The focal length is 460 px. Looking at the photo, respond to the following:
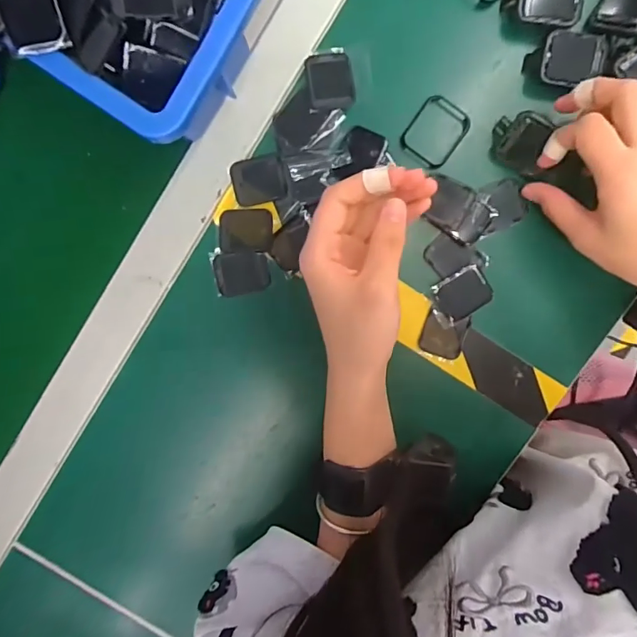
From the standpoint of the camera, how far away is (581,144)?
10.92 inches

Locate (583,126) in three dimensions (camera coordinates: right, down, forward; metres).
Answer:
(0.159, -0.116, 0.276)

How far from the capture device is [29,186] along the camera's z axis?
48.5cm

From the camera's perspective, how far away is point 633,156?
10.33 inches

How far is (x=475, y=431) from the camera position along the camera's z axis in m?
0.351

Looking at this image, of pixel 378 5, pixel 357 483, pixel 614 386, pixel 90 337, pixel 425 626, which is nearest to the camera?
pixel 425 626

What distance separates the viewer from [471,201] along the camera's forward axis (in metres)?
0.332

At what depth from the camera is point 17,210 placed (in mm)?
485

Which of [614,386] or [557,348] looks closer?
[557,348]

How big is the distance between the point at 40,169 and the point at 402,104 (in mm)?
390

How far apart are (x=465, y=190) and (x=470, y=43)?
0.341ft

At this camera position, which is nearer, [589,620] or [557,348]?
[589,620]

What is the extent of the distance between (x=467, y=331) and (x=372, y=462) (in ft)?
0.413

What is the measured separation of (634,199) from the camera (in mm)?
265

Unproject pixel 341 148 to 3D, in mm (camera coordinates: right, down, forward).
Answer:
(17, -124, 334)

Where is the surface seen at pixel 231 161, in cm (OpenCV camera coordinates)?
(-6.4, -11.4, 33.4)

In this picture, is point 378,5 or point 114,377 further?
point 114,377

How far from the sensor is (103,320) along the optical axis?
351 mm

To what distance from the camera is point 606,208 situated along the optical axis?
27.6 cm

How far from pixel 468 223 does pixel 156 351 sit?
0.260 metres

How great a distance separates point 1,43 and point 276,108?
6.54 inches

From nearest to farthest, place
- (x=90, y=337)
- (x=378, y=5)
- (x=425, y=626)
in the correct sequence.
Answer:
(x=425, y=626) → (x=378, y=5) → (x=90, y=337)

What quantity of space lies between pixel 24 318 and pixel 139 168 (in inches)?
9.99
